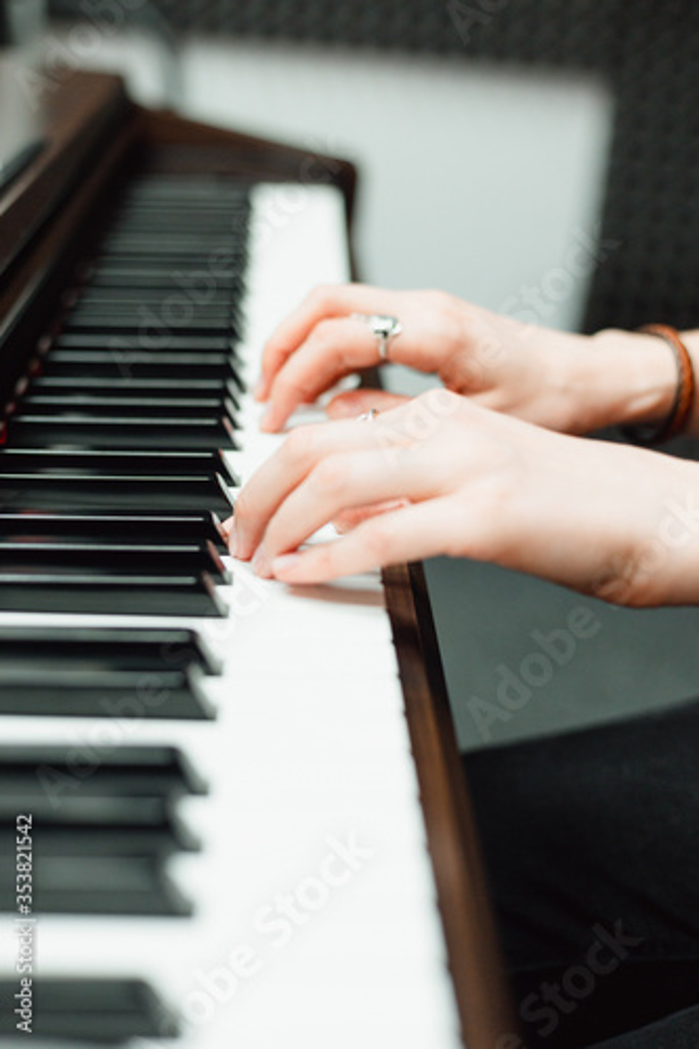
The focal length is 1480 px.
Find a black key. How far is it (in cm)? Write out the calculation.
Pixel: (124, 405)
Edge pixels: (19, 405), (234, 408)
Size in pixels = sqrt((234 - 19)**2 + (408 - 405)**2) = 215 px
Physical size ~ 9.0 cm
Distance from the camera = focal length * physical size / size in pixels = 1480 * 9.0 / 215 = 62.0 cm
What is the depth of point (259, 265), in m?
0.770
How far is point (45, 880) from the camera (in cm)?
42.9
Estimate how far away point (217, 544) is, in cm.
54.4
